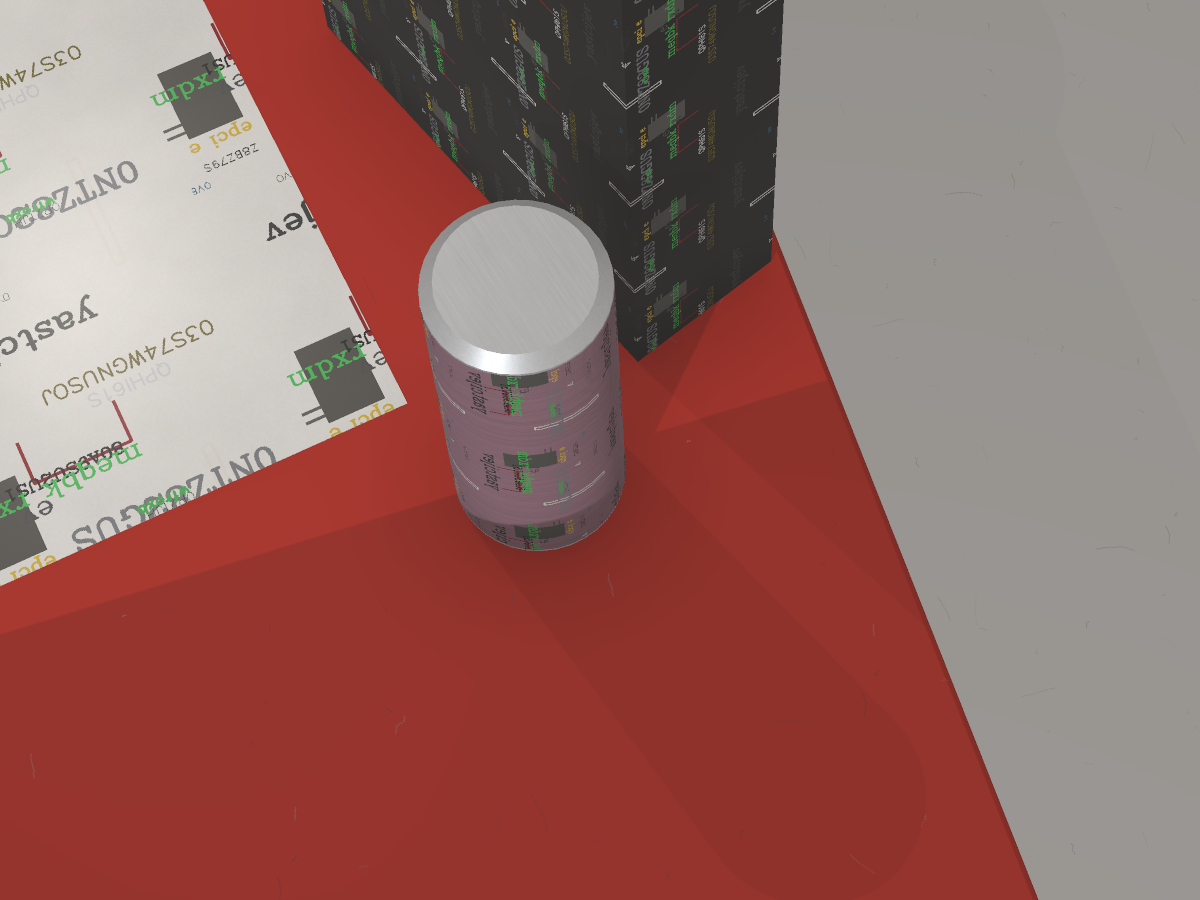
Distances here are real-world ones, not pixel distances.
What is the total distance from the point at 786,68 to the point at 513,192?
1073 mm

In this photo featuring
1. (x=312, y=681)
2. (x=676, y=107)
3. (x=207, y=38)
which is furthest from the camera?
(x=207, y=38)

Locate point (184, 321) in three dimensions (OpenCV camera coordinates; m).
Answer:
(-0.133, -0.041, 0.923)

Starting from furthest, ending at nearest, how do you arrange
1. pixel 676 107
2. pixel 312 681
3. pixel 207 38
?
pixel 207 38 > pixel 312 681 > pixel 676 107

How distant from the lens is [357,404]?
909 mm

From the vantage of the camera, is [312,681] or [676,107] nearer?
[676,107]

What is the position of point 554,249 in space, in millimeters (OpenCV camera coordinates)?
(-12, -54, 778)

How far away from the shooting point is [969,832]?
2.779 feet

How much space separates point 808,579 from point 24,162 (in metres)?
0.294

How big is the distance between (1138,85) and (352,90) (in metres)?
1.087

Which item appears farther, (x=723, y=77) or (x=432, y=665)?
(x=432, y=665)

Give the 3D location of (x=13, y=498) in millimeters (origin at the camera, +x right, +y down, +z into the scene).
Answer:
(-183, 15, 900)

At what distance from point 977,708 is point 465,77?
97.3cm

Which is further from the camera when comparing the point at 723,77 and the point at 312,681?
the point at 312,681

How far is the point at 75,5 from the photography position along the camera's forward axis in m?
0.973

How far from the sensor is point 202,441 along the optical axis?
2.972 ft

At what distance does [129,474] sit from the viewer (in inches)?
35.51

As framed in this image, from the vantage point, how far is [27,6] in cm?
97.3

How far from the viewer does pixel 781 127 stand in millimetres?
1936

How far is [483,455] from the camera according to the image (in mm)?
824

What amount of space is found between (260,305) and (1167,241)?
3.556 ft

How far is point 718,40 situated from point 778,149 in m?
1.160

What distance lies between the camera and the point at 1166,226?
189.6 cm
